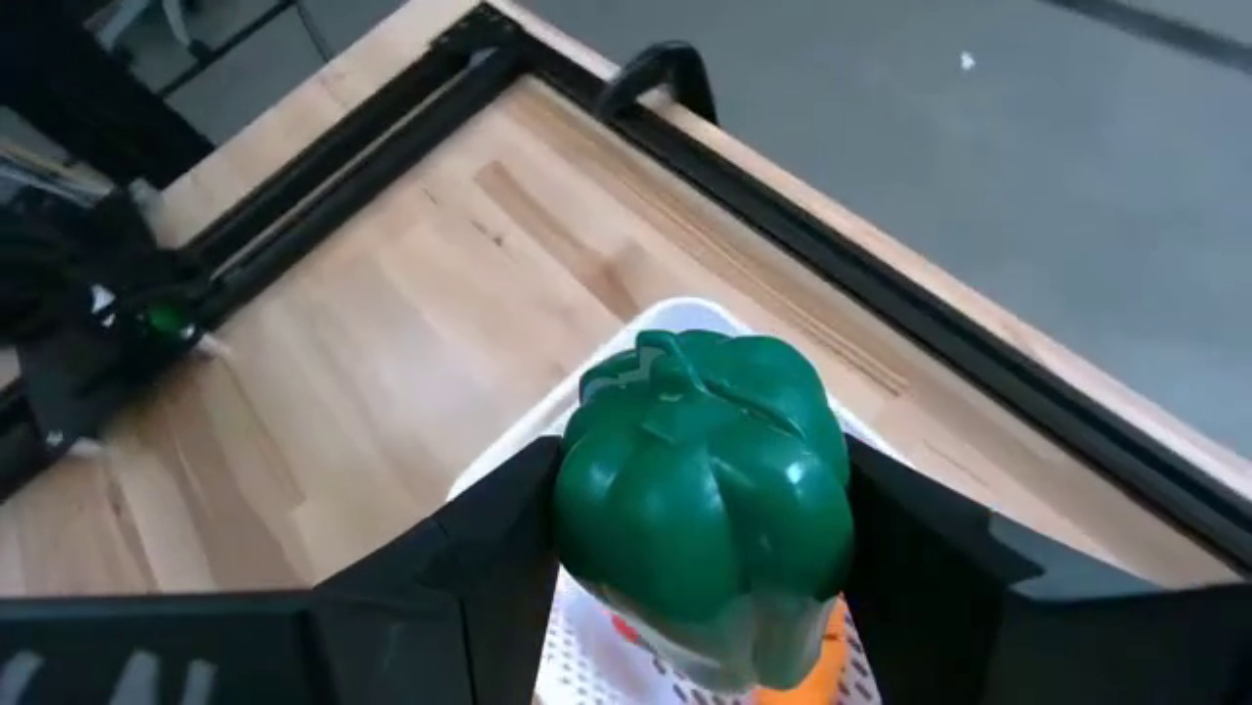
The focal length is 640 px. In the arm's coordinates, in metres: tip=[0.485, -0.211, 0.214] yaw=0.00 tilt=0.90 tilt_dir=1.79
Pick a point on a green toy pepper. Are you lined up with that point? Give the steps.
Green toy pepper: pixel (707, 480)
Where the gripper would land if lowered vertically: (701, 460)
Offset right in the picture ≈ 0.005 m
Offset up in the picture ≈ -0.012 m
Picture right, in the arm's axes = (cos(yaw), sin(yaw)) = (cos(0.00), sin(0.00)) = (1.000, 0.000)
Picture up, in the arm's axes = (-sin(yaw), cos(yaw)) = (0.000, 1.000)
Move = offset right × picture right + offset up × picture up = 0.005 × (1.000, 0.000) + (-0.012) × (0.000, 1.000) = (0.005, -0.012) m
Target = tip + move = (0.485, -0.211) + (0.005, -0.012) = (0.490, -0.223) m
Length of the move = √(0.005² + (-0.012)²) = 0.013 m
Lined up (within 0.02 m)? 0.013 < 0.02, so yes
